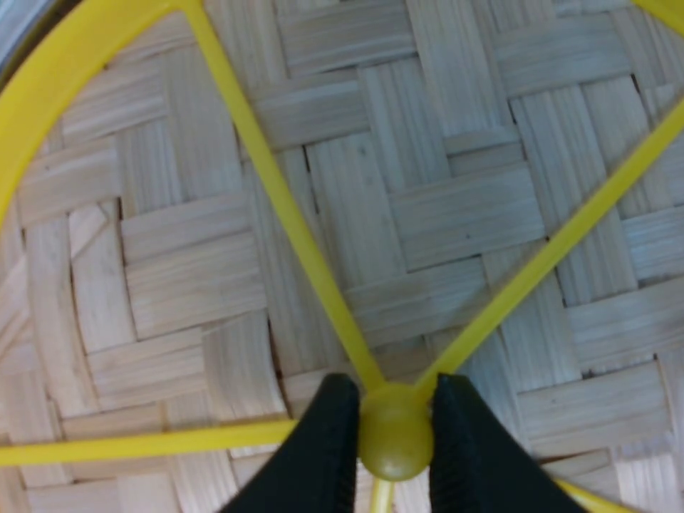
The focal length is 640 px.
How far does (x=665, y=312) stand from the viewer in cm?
11.3

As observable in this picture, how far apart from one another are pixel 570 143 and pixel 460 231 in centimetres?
2.6

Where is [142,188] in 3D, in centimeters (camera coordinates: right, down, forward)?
(-3.7, -1.3, 12.4)

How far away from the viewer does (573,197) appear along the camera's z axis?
0.378ft

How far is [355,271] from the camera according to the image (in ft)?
0.386

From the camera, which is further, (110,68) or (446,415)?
(110,68)

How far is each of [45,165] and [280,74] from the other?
50mm

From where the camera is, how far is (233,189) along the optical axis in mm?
121

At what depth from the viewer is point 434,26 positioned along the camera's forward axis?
117 mm

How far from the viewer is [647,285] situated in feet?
0.375

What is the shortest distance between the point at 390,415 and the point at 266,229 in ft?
0.135

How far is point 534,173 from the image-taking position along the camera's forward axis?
0.116 metres

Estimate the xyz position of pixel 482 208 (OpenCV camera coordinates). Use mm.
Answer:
(26, -9, 116)

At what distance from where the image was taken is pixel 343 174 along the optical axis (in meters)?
0.120

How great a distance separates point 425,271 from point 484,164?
0.074 feet

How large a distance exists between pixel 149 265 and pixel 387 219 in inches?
1.76

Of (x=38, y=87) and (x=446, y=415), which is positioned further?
(x=38, y=87)

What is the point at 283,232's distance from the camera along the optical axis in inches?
4.71

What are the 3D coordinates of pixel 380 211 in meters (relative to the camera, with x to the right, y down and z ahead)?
(0.007, -0.008, 0.119)
